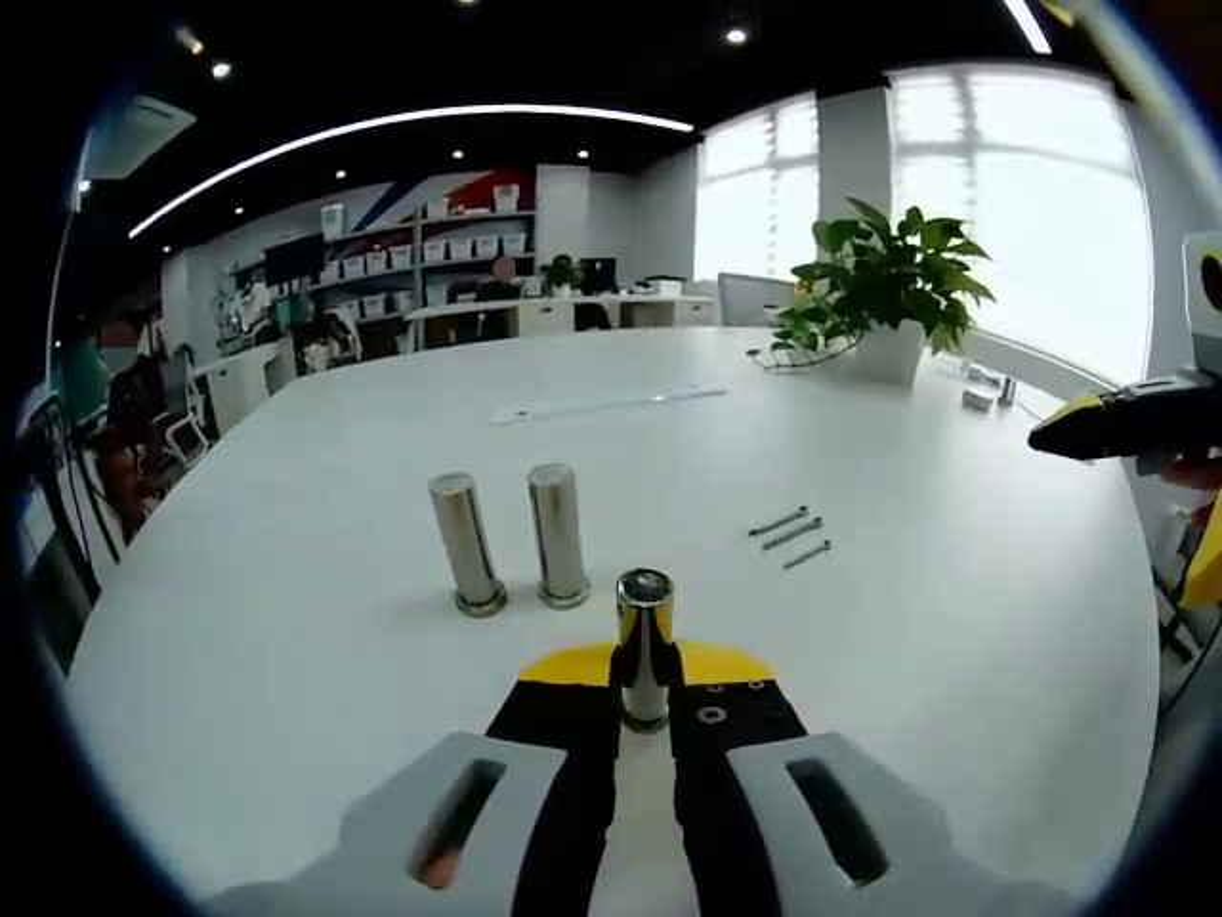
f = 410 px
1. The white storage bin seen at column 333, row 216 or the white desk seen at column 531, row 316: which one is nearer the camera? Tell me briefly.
The white desk.
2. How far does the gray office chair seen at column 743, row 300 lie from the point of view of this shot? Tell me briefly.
Roughly 1599 millimeters from the viewpoint.
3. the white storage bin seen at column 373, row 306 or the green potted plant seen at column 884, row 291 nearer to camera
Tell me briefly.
The closer one is the green potted plant.
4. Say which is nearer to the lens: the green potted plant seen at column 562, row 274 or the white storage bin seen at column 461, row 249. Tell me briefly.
The green potted plant is closer.
